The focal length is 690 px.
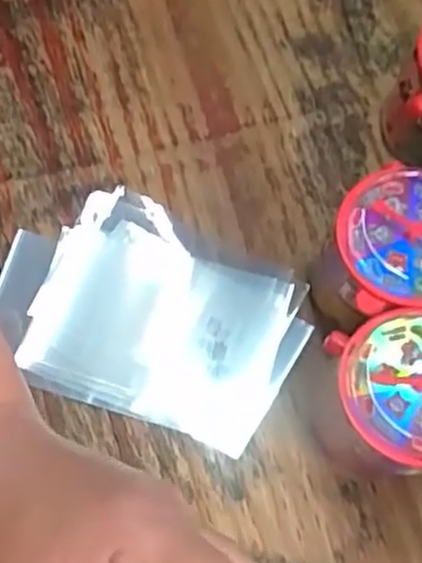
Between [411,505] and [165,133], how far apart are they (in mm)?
235

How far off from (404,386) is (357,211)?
80 millimetres

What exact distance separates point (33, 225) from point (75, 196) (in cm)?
2.9

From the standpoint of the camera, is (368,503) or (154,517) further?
(368,503)

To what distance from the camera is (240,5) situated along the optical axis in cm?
42.9

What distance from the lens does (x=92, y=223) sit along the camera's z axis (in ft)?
1.231

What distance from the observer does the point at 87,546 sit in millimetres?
207

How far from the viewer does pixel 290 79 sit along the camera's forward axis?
0.412 metres

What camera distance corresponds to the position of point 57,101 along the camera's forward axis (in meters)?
0.400

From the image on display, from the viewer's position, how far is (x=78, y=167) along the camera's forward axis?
0.387 meters

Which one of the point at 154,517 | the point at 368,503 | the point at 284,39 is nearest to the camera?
the point at 154,517

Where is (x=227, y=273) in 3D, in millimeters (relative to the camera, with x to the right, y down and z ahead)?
(8, -4, 369)

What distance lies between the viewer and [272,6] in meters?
0.428

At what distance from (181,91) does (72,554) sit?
27.8cm

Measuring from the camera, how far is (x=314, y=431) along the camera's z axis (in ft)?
1.134

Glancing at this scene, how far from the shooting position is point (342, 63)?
0.418m

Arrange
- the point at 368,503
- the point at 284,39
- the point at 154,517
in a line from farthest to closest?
the point at 284,39 > the point at 368,503 > the point at 154,517

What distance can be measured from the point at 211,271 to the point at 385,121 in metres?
0.130

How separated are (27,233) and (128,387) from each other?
0.102 metres

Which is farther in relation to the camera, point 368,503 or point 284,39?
point 284,39

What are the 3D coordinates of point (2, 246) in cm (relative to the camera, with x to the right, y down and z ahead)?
(-11.5, -1.9, 37.4)

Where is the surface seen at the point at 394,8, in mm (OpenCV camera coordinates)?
(107, -161, 431)
